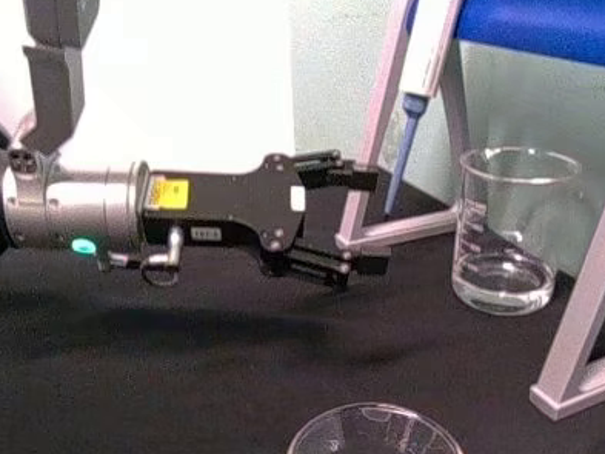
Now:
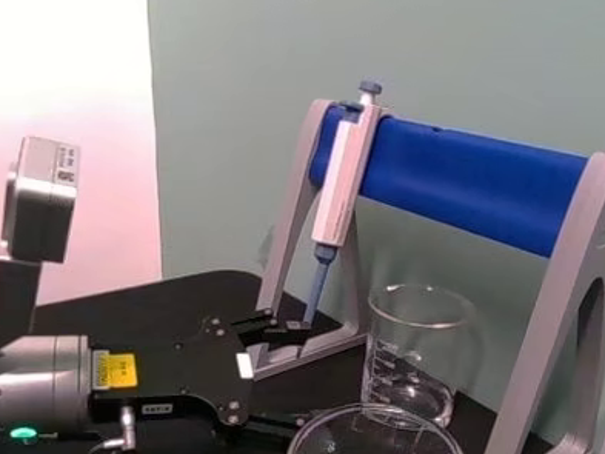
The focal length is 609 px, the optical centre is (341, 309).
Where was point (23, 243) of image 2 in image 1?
[41, 24]
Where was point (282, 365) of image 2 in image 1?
[378, 240]
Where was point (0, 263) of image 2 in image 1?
[28, 51]
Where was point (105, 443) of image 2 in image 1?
[150, 259]
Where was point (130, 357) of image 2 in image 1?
[184, 183]
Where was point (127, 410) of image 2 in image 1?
[175, 230]
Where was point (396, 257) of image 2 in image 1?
[511, 127]
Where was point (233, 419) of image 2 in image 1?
[275, 245]
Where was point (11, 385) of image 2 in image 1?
[67, 195]
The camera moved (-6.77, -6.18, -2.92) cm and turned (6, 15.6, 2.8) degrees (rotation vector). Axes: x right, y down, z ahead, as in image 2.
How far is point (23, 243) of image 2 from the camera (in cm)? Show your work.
Match in image 1: (41, 24)
Lens distortion: small
With the camera's turn undone = (41, 24) rotated by (-6, -15.6, -2.8) degrees = (-197, 72)
Shift in x = -197 − 23 = -220 px
Pixels from centre = -197 − 341 = -538 px
Depth = (focal length × move right − pixels from centre × move ahead) / shift = (609 × (-6.77) − (-538) × (-2.92)) / (-220) = (-4122.93 − 1570.96) / (-220) = -5693.89 / (-220) = 25.9 cm
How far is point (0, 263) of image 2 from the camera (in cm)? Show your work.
Match in image 1: (28, 51)
Lens distortion: small
With the camera's turn undone = (28, 51) rotated by (-6, -15.6, -2.8) degrees = (-216, 101)
Shift in x = -216 − 0 = -216 px
Pixels from centre = -216 − 341 = -557 px
Depth = (focal length × move right − pixels from centre × move ahead) / shift = (609 × (-6.77) − (-557) × (-2.92)) / (-216) = (-4122.93 − 1626.44) / (-216) = -5749.37 / (-216) = 26.6 cm
